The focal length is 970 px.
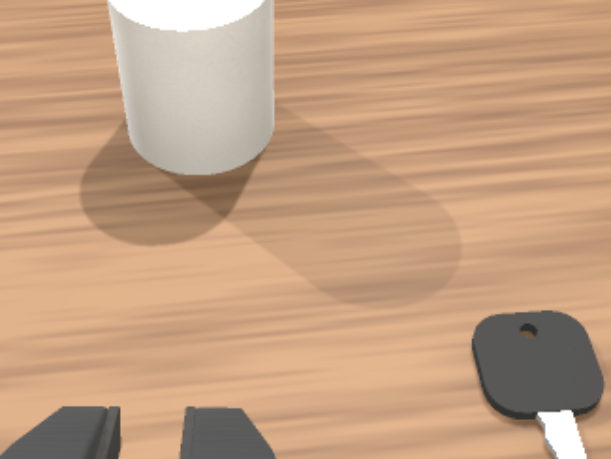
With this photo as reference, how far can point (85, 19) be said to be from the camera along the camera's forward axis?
11.91 inches

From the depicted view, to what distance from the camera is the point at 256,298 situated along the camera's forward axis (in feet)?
0.760

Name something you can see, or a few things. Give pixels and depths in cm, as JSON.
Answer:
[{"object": "cylinder", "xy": [194, 51], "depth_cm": 22.8}, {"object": "key", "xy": [548, 395], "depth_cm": 21.2}]

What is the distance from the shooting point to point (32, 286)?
233 mm

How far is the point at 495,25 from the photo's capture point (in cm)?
30.3

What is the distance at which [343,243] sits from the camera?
24.3 centimetres

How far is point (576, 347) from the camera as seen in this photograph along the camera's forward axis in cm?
22.1
